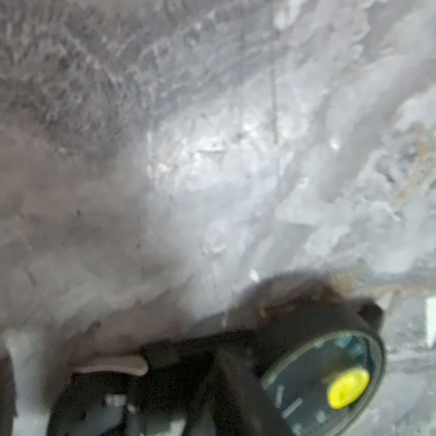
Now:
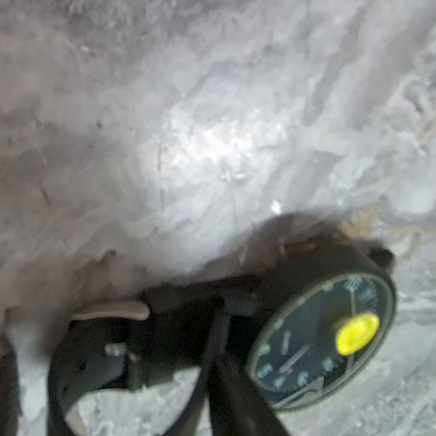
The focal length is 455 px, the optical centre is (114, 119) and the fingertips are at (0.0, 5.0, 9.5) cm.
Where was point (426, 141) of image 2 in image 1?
[400, 208]
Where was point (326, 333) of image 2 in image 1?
[317, 388]
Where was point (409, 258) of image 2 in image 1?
[391, 313]
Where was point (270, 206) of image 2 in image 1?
[249, 274]
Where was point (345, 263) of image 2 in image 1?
[334, 322]
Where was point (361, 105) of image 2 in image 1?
[333, 180]
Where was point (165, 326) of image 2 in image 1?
[160, 382]
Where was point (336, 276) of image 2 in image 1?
[326, 334]
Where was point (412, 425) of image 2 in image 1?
out of view
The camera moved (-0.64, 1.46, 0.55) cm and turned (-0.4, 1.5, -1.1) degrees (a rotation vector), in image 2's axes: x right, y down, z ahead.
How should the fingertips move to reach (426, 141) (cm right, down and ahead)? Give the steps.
In image 1: (400, 208)
Lens distortion: small, but non-square pixels can throw off triangulation
Depth by eye ≈ 9.8 cm
Right of the camera = (x - centre x) · depth / focal length = (426 - 114) · 9.8 / 455 = 6.7 cm
Down from the camera = (y - centre y) · depth / focal length = (141 - 119) · 9.8 / 455 = 0.5 cm
Offset = (right, down, depth) - fingertips = (6.7, 0.5, 9.8) - (0.0, 5.0, 9.5) = (6.7, -4.5, 0.3) cm
Between the fingers? no
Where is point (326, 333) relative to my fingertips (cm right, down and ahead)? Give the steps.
In image 1: (317, 388)
Lens distortion: small
Without the rotation = (317, 388) rotated by (0.4, -1.5, 1.1) degrees = (297, 384)
Shift in y = 384 - 333 = 51 px
Pixels from centre = 384 - 119 = 265 px
Depth = (focal length · move down - pixels from centre · move ahead) / shift = (455 · 1.46 - 265 · 0.55) / 51 = (664.3 - 145.75) / 51 = 518.55 / 51 = 10.2 cm
Right of the camera ≈ 4.8 cm
Down from the camera ≈ 4.5 cm
Offset = (right, down, depth) - fingertips = (4.8, 4.5, 10.2) - (0.0, 5.0, 9.5) = (4.8, -0.5, 0.7) cm
Between the fingers? maybe
